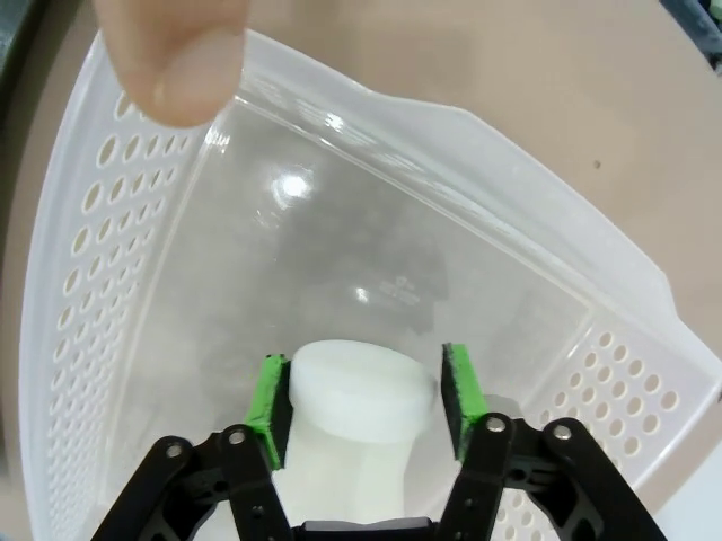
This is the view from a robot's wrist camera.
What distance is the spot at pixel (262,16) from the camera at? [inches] The camera is 4.7 in from the spot at pixel (262,16).
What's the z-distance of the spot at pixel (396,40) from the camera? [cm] Roughly 12.8 cm.
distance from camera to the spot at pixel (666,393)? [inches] Approximately 5.0 in.
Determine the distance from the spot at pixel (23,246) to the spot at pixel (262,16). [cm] About 14.5 cm apart.
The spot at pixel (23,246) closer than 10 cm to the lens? No.
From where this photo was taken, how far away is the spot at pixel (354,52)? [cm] About 12.8 cm.
